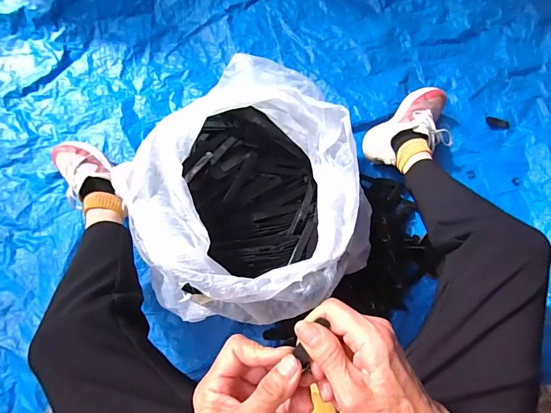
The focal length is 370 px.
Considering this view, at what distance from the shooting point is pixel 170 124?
18.78 inches

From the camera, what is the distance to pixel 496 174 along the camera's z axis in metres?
0.861

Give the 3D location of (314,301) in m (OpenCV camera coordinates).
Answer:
(0.050, 0.119, 0.466)

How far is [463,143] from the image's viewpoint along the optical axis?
0.875 metres

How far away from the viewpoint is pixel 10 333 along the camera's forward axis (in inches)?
30.47

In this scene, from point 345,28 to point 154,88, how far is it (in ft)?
1.748

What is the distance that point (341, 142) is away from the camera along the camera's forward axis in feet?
1.630

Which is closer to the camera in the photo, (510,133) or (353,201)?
(353,201)

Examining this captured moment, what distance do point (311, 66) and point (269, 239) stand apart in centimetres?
64.0

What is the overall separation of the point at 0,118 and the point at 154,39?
0.423 m

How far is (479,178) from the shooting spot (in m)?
0.857

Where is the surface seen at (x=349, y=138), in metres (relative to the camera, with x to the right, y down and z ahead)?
(0.094, -0.086, 0.464)

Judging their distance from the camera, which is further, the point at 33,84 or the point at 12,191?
the point at 33,84

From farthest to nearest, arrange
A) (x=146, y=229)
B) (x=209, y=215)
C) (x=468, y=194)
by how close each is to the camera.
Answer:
(x=468, y=194) > (x=209, y=215) > (x=146, y=229)

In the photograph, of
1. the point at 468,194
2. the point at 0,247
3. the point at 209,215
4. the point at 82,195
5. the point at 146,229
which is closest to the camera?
the point at 146,229

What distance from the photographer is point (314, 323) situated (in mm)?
257

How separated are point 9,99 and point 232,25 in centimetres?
59.0

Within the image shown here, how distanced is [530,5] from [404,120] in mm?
578

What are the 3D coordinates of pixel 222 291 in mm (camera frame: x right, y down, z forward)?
(-57, 92, 410)

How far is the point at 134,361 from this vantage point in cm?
47.2

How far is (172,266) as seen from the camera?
1.330 ft

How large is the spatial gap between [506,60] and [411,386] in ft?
3.391
